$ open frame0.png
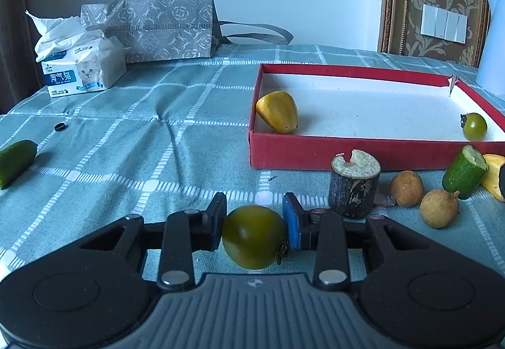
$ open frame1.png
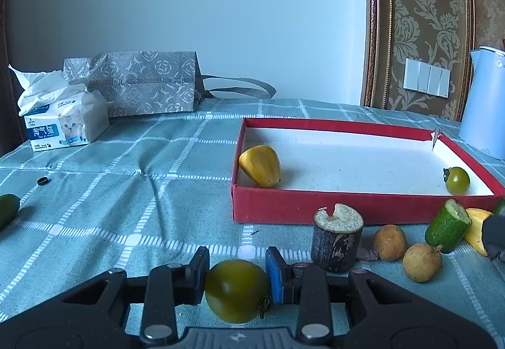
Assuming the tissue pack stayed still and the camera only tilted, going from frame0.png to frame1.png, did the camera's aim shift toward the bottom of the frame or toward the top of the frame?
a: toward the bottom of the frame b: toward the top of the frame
b
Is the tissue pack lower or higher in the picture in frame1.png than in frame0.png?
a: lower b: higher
a
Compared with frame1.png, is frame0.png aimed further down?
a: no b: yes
b
